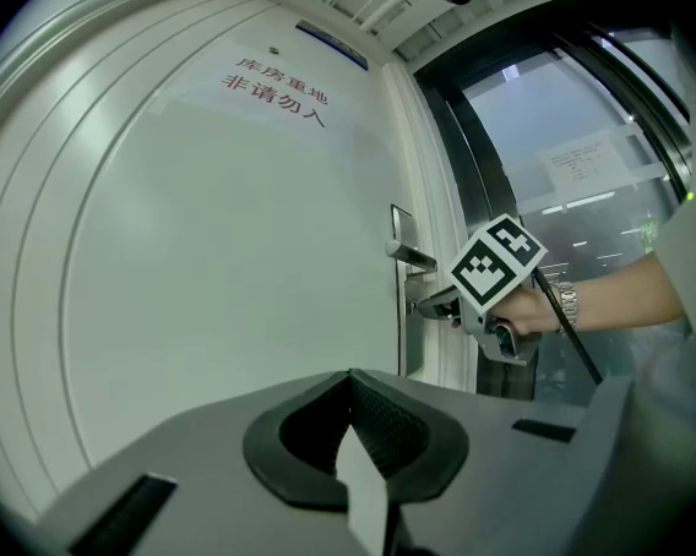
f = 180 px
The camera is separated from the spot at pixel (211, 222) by 15.5 cm.
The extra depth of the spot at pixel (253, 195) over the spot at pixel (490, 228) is 3.2 cm.
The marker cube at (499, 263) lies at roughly 14.4 cm from the camera.
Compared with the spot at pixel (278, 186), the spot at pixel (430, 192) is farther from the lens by 19.4 cm.
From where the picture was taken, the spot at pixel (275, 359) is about 17.7 cm away.
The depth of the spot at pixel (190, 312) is 13.4 cm.
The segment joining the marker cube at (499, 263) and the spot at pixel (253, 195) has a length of 26.3 cm.
